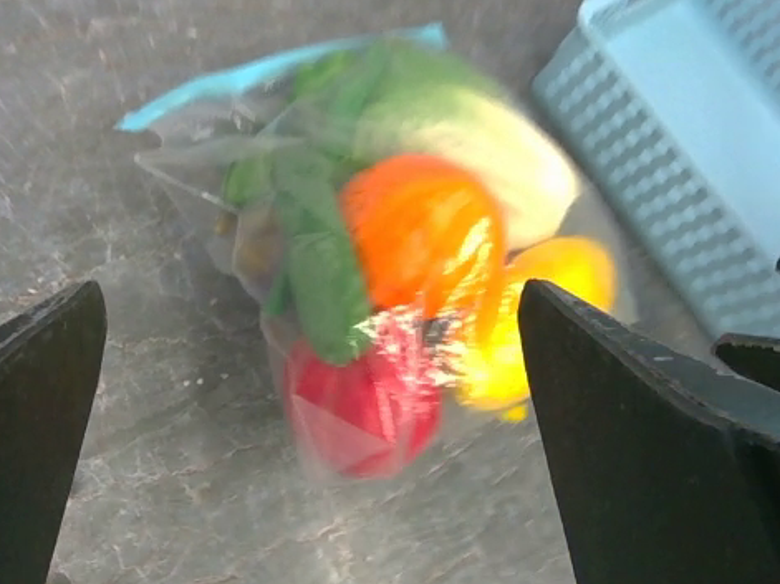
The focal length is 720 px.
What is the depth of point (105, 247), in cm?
40.2
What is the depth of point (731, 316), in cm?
46.1
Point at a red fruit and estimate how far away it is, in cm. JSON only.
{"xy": [360, 406], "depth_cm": 29.2}
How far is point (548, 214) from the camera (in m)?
0.37
